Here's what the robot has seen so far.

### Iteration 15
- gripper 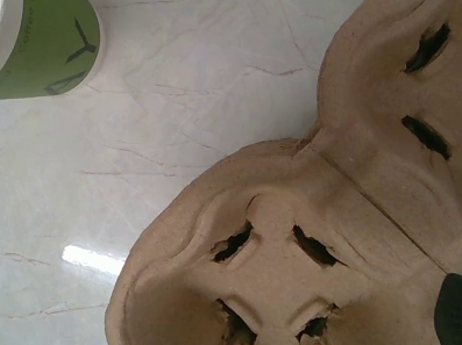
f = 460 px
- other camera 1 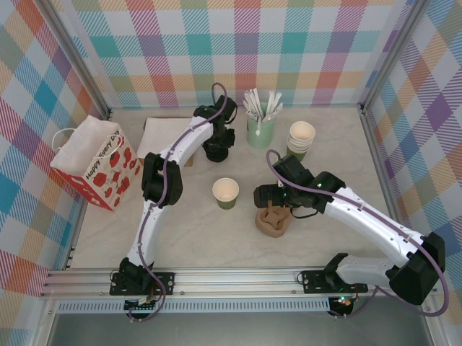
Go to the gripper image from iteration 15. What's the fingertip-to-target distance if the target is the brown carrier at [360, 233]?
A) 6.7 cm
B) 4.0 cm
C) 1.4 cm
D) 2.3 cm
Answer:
A)

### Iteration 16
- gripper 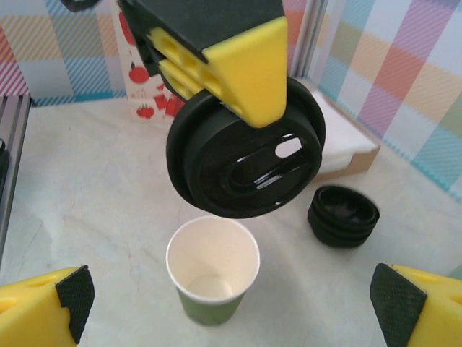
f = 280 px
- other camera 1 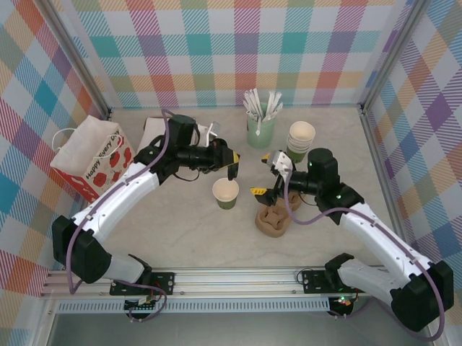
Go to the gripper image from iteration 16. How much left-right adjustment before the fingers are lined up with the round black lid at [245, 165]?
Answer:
0.7 cm right.
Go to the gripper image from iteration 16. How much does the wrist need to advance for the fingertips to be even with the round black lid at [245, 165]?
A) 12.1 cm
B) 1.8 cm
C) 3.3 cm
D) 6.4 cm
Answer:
D)
